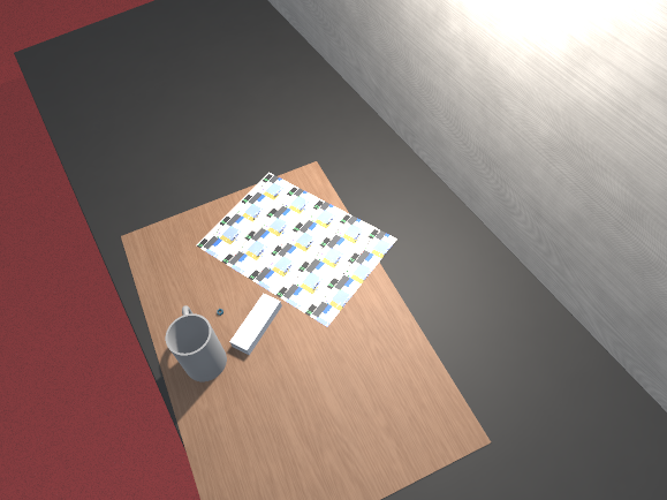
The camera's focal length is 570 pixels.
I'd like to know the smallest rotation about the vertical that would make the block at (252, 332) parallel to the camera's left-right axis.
61 degrees.
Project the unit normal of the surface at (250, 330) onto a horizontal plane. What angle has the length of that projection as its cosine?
89 degrees.
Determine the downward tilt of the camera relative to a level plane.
55 degrees.
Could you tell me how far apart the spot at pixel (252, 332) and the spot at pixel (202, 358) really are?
0.105 m.
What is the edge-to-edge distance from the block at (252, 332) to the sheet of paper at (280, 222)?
0.011 m.
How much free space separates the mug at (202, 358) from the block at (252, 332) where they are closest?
0.013 m.
